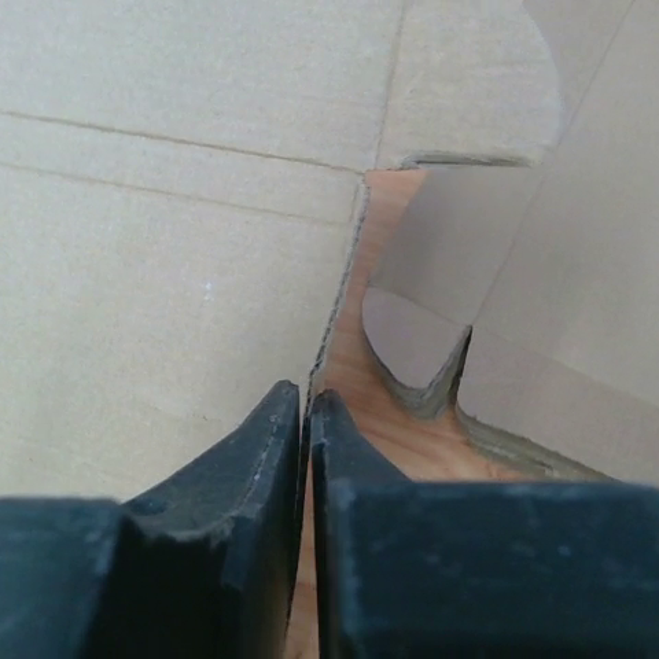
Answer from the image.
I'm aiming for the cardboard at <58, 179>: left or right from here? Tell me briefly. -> Left, as far as I can tell.
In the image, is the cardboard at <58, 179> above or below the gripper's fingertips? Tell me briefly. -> In the image, the cardboard at <58, 179> is above the gripper's fingertips.
